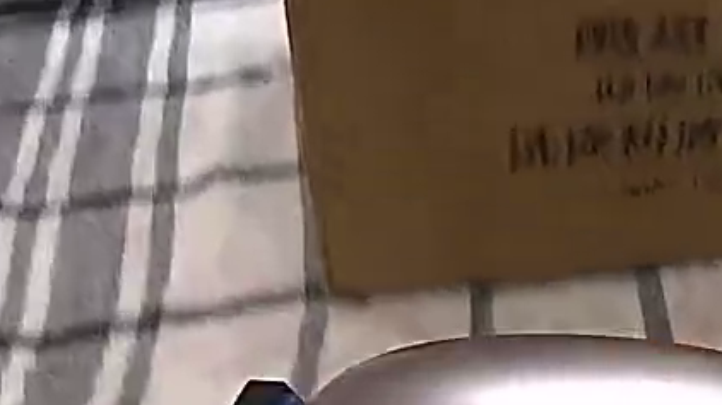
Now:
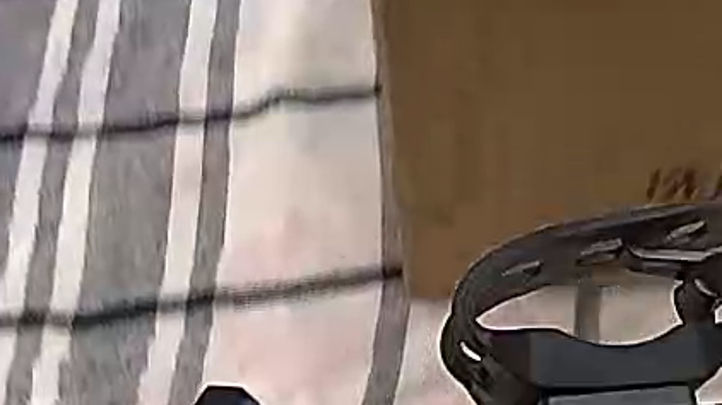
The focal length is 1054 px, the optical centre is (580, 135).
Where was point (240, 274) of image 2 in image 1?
[183, 299]
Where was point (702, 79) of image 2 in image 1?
[532, 26]
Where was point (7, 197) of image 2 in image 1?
out of view
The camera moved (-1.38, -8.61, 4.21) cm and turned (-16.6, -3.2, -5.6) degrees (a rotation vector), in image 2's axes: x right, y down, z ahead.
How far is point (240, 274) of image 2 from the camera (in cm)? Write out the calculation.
Match in image 1: (183, 299)
Lens distortion: too large to triangulate
Depth ~ 26.2 cm
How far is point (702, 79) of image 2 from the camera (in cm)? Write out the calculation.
Match in image 1: (532, 26)
Lens distortion: small
Corrected for the turn = (532, 26) rotated by (16.6, 3.2, 5.6) degrees = (617, -303)
Shift in y = -303 - 79 = -382 px
Pixels from centre = -303 - 135 = -438 px
Depth = (focal length * move down - pixels from centre * move ahead) / shift = (1054 * (-8.61) - (-438) * 4.21) / (-382) = (-9074.94 - (-1843.98)) / (-382) = -7230.96 / (-382) = 18.9 cm
